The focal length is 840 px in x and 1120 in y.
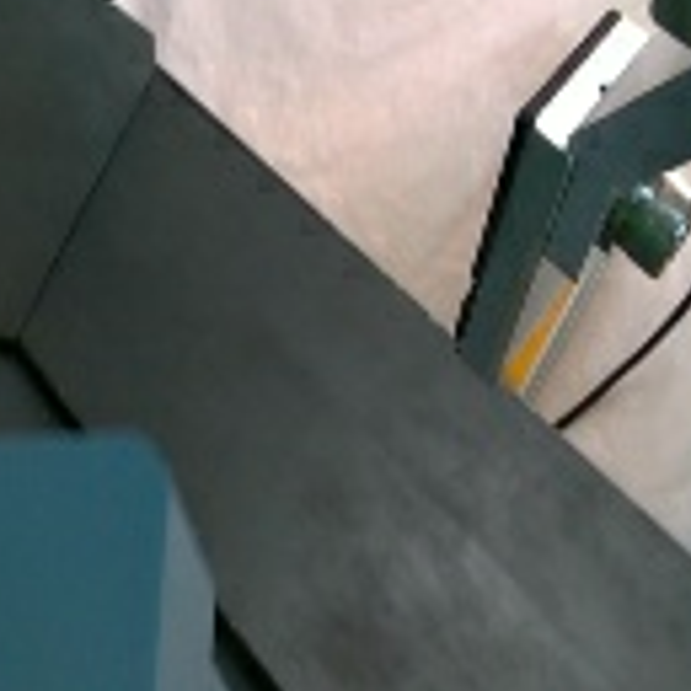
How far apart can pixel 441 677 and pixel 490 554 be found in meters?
0.06

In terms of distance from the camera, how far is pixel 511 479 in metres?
0.47

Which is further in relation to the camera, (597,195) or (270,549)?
(270,549)

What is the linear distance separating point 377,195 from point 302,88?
116 millimetres

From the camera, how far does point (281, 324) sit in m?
0.51

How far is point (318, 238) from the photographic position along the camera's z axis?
549 mm

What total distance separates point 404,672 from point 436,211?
28.9cm

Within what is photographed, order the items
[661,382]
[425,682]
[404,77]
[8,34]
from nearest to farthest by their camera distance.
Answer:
[425,682] < [8,34] < [661,382] < [404,77]

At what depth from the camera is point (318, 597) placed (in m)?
0.42

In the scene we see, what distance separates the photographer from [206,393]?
47.8 cm

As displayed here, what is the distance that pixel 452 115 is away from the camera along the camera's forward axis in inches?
24.86

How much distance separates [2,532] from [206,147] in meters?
0.46

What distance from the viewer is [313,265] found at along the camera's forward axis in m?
0.54

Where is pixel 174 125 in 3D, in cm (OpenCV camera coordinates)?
(-12.3, -11.9, 59.0)

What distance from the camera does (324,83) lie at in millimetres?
697

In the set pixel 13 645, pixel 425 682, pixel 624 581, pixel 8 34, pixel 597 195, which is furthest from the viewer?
pixel 8 34

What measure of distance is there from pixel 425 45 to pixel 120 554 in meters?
0.57

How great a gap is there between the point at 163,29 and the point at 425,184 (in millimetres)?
300

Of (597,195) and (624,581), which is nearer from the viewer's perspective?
(597,195)

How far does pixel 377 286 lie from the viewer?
53.5cm

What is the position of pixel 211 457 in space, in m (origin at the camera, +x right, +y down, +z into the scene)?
(-0.074, 0.046, 0.457)

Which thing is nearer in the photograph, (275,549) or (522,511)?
(275,549)

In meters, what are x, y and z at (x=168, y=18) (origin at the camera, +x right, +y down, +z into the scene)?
(-0.167, -0.232, 0.769)
